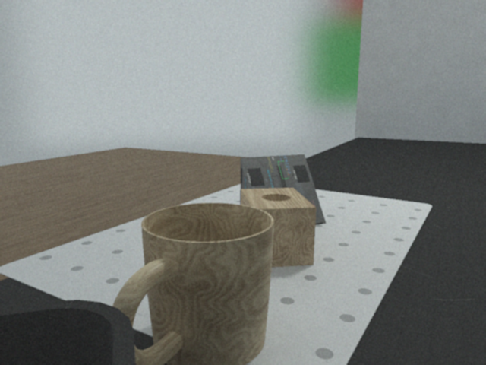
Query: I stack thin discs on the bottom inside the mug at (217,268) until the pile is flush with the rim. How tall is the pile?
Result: Around 2.7 inches
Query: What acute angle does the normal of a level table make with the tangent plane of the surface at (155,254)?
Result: Around 1 deg
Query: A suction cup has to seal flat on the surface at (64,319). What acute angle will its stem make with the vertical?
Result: Around 90 deg
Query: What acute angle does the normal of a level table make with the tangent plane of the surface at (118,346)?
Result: Around 90 deg
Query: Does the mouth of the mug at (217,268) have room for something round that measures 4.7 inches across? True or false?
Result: False
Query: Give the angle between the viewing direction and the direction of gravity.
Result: Around 78 deg
